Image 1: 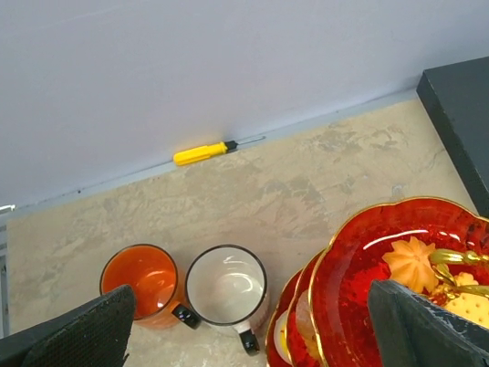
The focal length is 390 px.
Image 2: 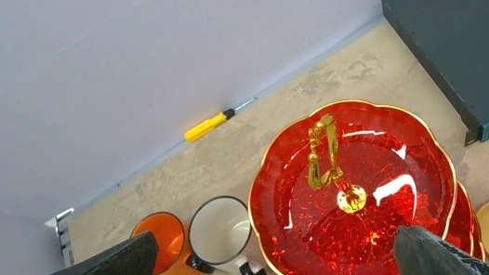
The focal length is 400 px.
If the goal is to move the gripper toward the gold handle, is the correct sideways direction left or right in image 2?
right
